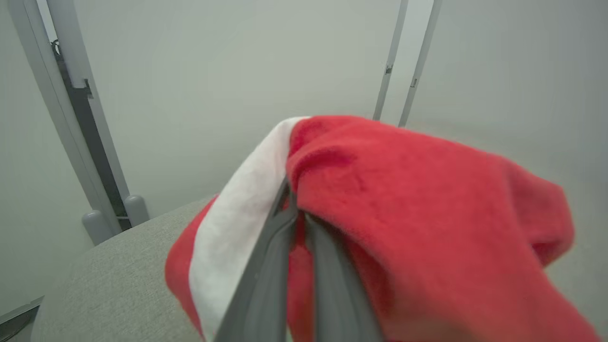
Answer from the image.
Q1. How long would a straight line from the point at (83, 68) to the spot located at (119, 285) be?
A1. Roughly 14.6 inches

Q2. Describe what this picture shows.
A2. A dark gripper is holding a bunched-up red and white piece of fabric above a pale grey surface, with plain light-coloured panels behind it.

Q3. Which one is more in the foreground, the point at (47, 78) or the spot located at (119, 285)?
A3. The spot located at (119, 285)

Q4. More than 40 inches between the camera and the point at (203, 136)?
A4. No

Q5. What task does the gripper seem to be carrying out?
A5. Picking up or handling cloth

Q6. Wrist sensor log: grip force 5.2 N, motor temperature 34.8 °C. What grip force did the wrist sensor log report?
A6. The grip force was 5.2 N.

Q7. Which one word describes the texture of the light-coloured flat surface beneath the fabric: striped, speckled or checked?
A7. Speckled

